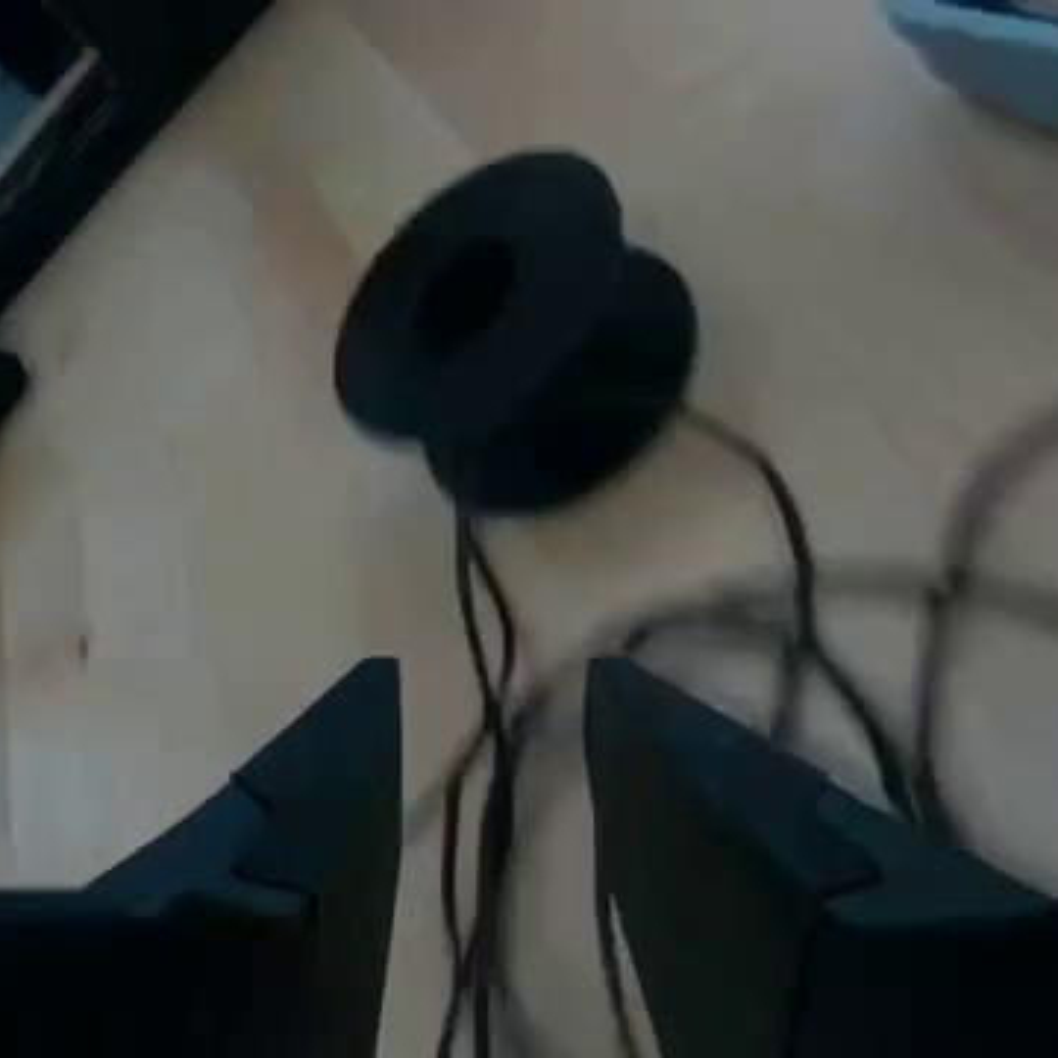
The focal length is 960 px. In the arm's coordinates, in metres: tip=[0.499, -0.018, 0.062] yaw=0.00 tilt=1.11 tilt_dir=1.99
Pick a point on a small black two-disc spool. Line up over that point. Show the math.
Small black two-disc spool: pixel (515, 351)
Where the gripper would land: (711, 822)
Gap right in the image ≈ -0.006 m
Gap up in the image ≈ 0.078 m
Image right, in the arm's axes = (cos(yaw), sin(yaw)) = (cos(0.00), sin(0.00)) = (1.000, 0.000)
Image up, in the arm's axes = (-sin(yaw), cos(yaw)) = (0.000, 1.000)
Move = gap right × image right + gap up × image up = -0.006 × (1.000, 0.000) + 0.078 × (0.000, 1.000) = (-0.006, 0.078) m
New position = tip + move = (0.499, -0.018) + (-0.006, 0.078) = (0.493, 0.060) m
Length of the move = √((-0.006)² + 0.078²) = 0.078 m
Lined up before the move (within 0.02 m)? 0.078 ≥ 0.02, so no
